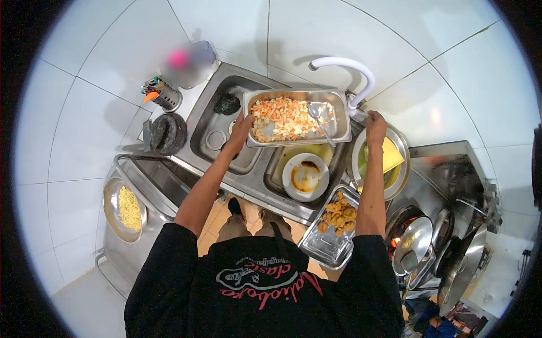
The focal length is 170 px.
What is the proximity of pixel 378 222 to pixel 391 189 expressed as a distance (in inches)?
13.42

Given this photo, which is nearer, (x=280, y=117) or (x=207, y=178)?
(x=207, y=178)

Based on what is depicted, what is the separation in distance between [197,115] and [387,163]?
0.824 metres

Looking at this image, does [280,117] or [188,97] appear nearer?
[280,117]

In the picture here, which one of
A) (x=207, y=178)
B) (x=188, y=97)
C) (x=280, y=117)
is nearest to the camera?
(x=207, y=178)

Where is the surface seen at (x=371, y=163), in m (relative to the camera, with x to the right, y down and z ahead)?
(0.237, -0.014, 0.410)

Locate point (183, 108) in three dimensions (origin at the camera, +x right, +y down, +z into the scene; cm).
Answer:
(-44.5, -27.2, 66.6)

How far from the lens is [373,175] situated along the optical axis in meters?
0.390

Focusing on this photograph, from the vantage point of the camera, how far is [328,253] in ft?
2.339

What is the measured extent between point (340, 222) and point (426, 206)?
602 millimetres

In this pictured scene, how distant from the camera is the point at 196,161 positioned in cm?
68.1

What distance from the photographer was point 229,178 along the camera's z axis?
0.705 metres

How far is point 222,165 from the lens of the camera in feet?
1.365

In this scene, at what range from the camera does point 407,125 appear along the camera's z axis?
21.90 inches

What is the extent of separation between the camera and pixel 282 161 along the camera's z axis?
838 mm

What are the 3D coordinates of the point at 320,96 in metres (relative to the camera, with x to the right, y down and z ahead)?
(0.141, -0.256, 0.569)

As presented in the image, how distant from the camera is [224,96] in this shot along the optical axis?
774 mm

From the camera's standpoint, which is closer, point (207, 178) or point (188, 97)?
point (207, 178)

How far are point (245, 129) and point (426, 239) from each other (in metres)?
1.049

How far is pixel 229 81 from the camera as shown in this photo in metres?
0.784

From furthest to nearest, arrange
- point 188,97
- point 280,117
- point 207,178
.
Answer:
point 188,97
point 280,117
point 207,178

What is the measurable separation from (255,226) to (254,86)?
3.522 feet

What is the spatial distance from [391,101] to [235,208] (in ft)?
4.284
